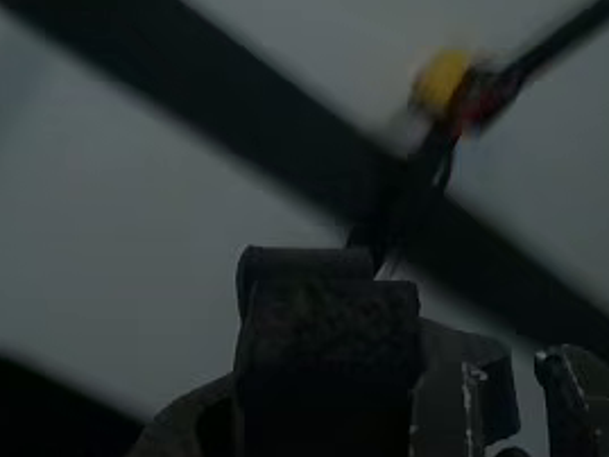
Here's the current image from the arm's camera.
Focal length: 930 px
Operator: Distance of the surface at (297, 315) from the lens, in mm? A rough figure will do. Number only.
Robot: 106
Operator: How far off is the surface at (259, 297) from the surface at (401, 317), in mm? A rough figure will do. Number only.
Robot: 17
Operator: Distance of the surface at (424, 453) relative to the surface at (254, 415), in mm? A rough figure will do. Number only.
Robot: 26
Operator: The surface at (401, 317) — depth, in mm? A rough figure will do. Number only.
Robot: 106
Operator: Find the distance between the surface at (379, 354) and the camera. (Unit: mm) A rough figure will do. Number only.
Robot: 100
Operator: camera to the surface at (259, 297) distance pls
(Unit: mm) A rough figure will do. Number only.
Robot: 109
